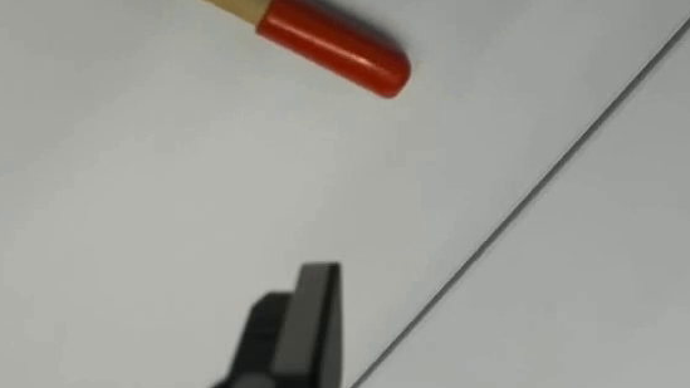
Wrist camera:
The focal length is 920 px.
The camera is 285 mm above the table.
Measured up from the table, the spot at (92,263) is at 0 mm.
